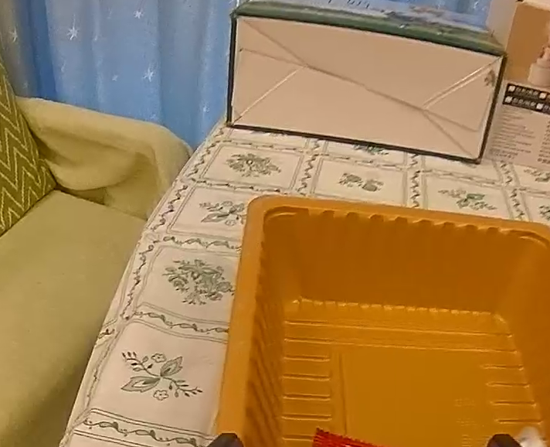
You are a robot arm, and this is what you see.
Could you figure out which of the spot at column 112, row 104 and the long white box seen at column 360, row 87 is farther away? The spot at column 112, row 104
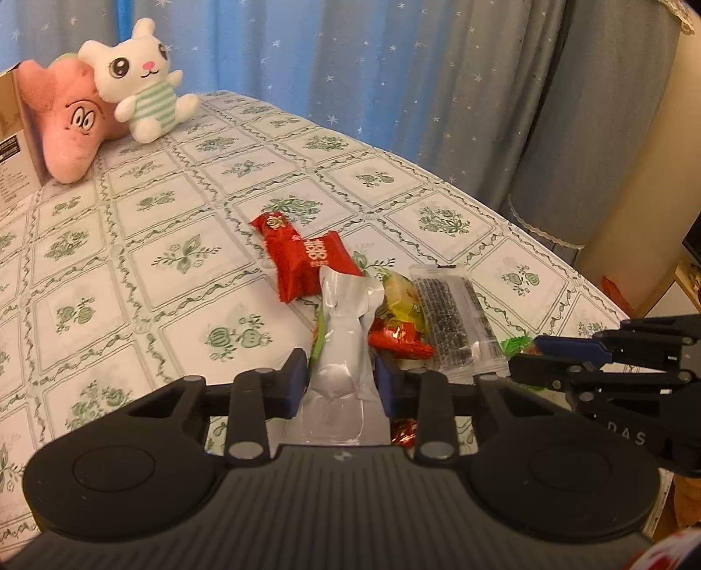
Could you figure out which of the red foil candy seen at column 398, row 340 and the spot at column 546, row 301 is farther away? The spot at column 546, row 301
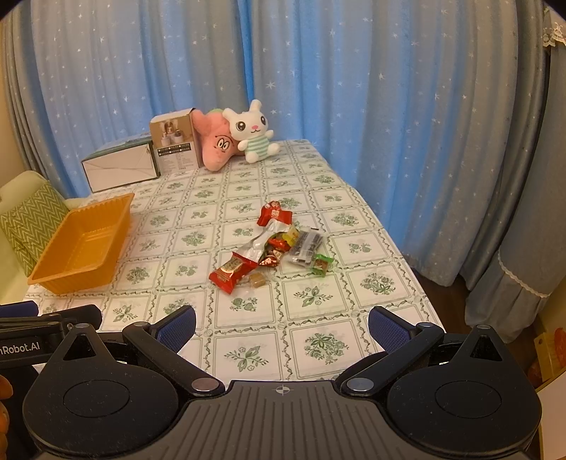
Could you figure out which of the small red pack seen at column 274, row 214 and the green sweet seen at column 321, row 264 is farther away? The small red pack
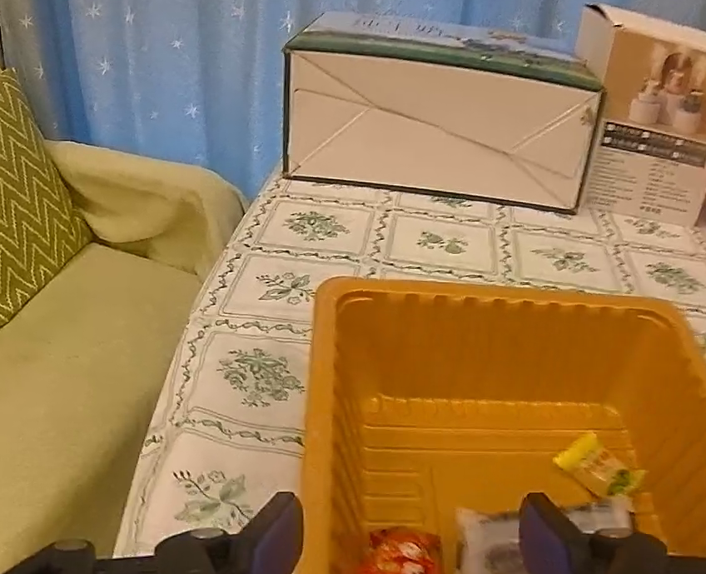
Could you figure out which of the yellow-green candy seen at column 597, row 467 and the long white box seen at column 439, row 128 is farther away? The long white box
